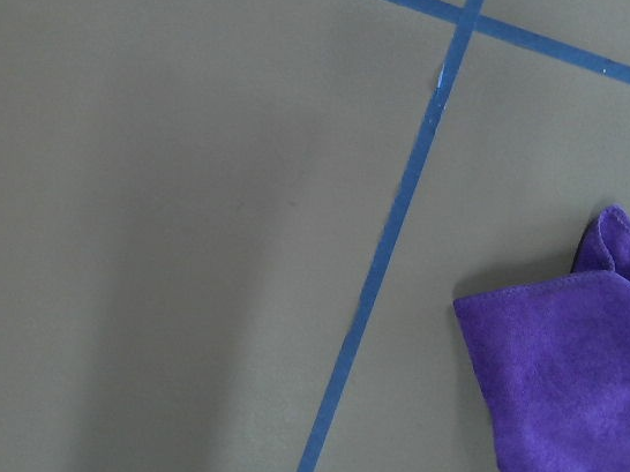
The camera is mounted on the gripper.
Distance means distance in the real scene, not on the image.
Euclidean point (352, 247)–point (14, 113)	8.7 inches
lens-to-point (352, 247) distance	12.9 inches
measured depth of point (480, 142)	12.8 inches
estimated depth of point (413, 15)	12.6 inches
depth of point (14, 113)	12.5 inches
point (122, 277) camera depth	12.8 inches
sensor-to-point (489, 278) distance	13.1 inches
